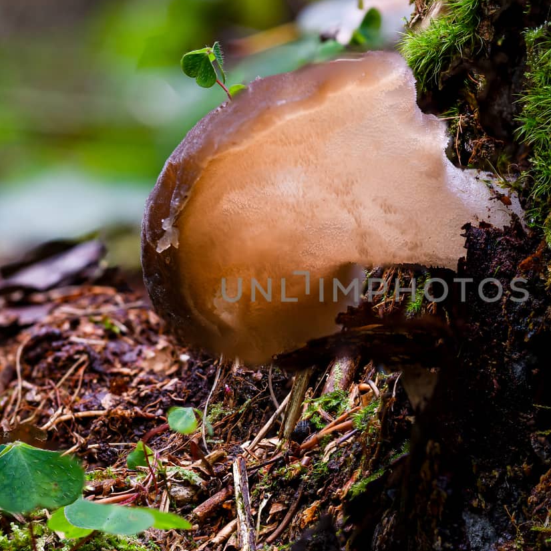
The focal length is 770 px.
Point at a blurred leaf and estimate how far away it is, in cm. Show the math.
Position in the image: (119, 518)
Edges: (51, 517), (190, 523)
Span in pixels = √((190 − 51)² + (523 − 517)²) = 139 px
Real span ≈ 1.9 cm
Distance = focal length × real span / span in pixels = 770 × 1.9 / 139 = 10.5 cm
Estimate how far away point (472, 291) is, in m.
0.117
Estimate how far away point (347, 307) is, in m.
0.126
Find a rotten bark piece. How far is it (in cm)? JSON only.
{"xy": [247, 543], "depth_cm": 12.2}
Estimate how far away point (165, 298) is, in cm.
12.3
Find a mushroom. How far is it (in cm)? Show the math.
Position in the image: (303, 206)
Edges: (153, 296), (441, 123)
Span in pixels = √((441 − 153)² + (296 − 123)²) = 336 px
Real span ≈ 5.4 cm
Distance = focal length × real span / span in pixels = 770 × 5.4 / 336 = 12.4 cm
